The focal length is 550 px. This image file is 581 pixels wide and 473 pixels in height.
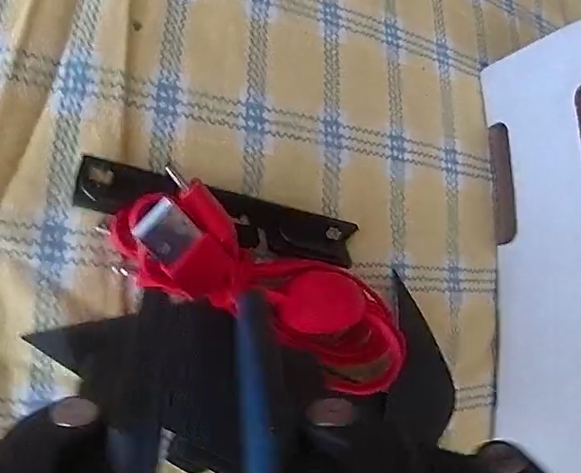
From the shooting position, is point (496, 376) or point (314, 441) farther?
point (496, 376)

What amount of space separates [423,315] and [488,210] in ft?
0.19

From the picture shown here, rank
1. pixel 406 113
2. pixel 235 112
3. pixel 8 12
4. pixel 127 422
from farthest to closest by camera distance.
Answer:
1. pixel 406 113
2. pixel 235 112
3. pixel 8 12
4. pixel 127 422

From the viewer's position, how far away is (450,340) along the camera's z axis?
0.21 metres

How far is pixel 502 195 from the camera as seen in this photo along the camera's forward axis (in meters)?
0.22

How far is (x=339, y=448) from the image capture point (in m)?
0.07

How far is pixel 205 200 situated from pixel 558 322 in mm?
141

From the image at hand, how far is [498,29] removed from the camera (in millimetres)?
252

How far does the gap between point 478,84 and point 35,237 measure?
0.20 metres

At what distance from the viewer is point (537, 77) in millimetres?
205

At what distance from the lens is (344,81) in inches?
7.62

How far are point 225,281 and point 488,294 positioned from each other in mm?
126

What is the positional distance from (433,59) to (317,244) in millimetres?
103

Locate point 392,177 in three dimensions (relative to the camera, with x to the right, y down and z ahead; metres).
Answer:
(0.037, -0.021, 0.200)

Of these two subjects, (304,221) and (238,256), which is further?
(304,221)

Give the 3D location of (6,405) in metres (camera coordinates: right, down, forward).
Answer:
(-0.070, 0.046, 0.125)

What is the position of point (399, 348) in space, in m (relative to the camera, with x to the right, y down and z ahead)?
(0.033, 0.033, 0.160)

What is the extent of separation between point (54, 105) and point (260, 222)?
2.71 inches

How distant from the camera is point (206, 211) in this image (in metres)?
0.14

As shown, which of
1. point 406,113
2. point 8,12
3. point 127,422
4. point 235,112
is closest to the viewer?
point 127,422

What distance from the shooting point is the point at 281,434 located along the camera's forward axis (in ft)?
0.26

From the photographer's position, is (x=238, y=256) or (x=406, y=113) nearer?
(x=238, y=256)

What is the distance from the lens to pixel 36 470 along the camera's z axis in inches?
2.51
